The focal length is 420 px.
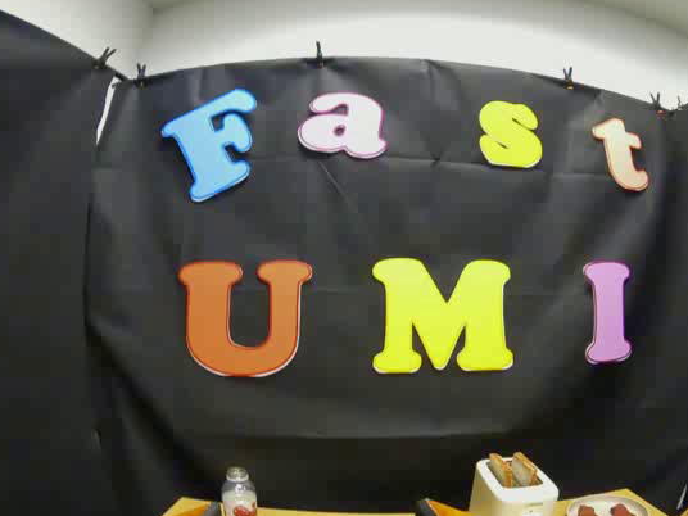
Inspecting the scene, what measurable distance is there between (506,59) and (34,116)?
1277 millimetres

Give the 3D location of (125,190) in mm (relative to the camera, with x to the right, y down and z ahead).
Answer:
(-533, -212, 905)

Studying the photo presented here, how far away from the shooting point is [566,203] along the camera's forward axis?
930 millimetres

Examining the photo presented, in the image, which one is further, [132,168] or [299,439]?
[132,168]

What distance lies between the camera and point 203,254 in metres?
0.893

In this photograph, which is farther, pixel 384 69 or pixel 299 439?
pixel 384 69

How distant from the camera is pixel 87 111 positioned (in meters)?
0.870

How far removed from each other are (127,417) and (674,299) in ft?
4.584

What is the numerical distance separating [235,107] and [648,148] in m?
1.161

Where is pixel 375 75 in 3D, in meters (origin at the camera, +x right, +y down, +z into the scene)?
(0.086, -0.575, 1.020)

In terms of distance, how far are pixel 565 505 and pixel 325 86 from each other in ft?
4.173

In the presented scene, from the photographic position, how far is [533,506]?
475 mm

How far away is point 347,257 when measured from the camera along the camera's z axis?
0.895 meters

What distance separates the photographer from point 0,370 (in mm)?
586

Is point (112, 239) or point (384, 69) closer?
point (112, 239)

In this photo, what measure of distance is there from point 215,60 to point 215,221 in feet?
1.939

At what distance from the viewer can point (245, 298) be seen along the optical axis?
871 millimetres

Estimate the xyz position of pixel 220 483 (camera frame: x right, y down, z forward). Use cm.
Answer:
(-28.3, 56.4, 75.9)

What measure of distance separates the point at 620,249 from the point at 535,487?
0.698 metres

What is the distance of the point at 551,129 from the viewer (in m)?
0.987

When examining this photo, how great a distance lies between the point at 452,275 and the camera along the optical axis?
2.914ft
